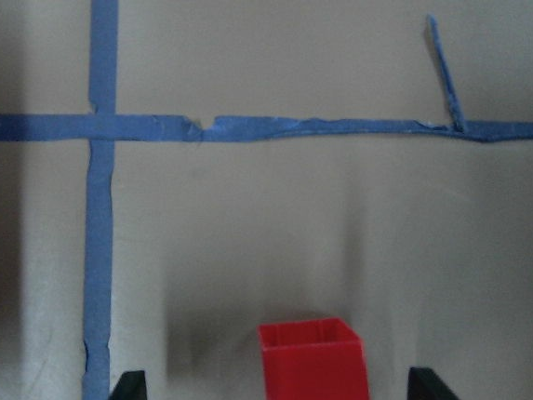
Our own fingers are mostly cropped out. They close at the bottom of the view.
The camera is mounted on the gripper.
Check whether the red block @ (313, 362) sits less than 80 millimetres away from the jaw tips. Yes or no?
yes
